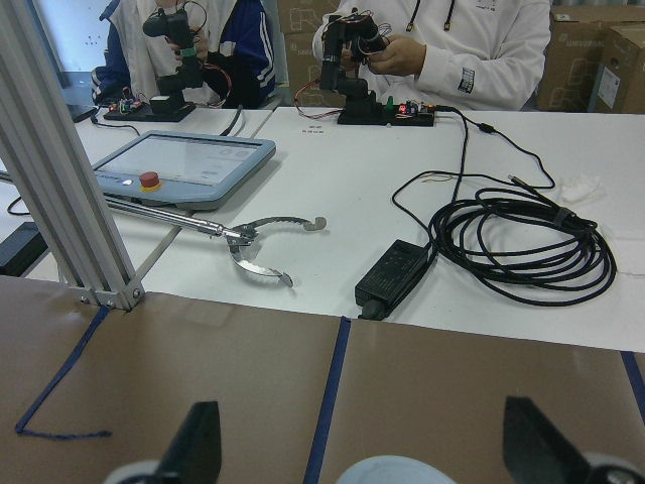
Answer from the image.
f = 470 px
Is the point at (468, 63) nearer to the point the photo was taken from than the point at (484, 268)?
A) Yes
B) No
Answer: B) No
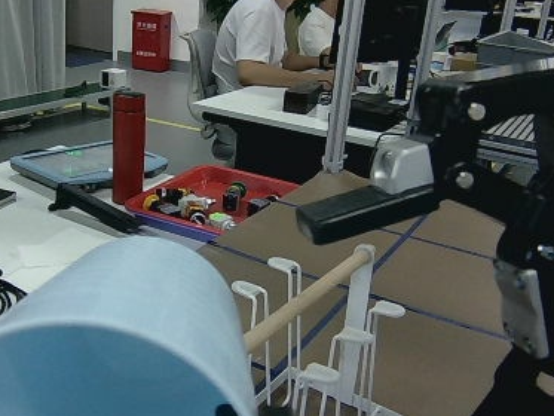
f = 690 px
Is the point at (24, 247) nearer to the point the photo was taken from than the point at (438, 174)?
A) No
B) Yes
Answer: A) No
